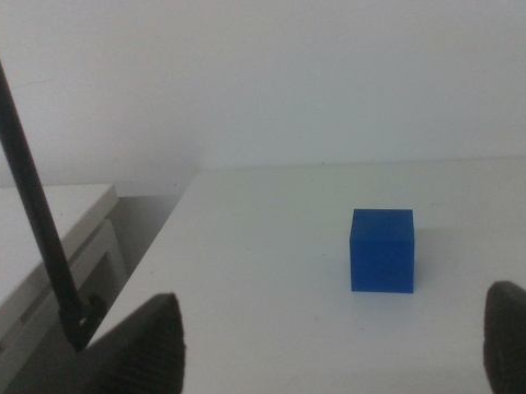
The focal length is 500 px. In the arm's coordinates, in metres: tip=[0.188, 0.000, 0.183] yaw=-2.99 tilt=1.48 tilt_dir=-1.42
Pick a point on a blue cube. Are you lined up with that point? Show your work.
Blue cube: pixel (382, 251)
Going straight down, the gripper lands: below the picture
Offset right in the picture ≈ 0.039 m
Offset up in the picture ≈ 0.238 m
Picture right, in the arm's axes = (cos(yaw), sin(yaw)) = (cos(-2.99), sin(-2.99)) = (-0.989, -0.151)
Picture up, in the arm's axes = (-sin(yaw), cos(yaw)) = (0.151, -0.989)
Move = offset right · picture right + offset up · picture up = 0.039 · (-0.989, -0.151) + 0.238 · (0.151, -0.989) = (-0.003, -0.241) m
Target = tip + move = (0.188, 0.000) + (-0.003, -0.241) = (0.185, -0.241) m
Length of the move = √((-0.003)² + (-0.241)²) = 0.241 m
Lined up (within 0.02 m)? 0.241 ≥ 0.02, so no
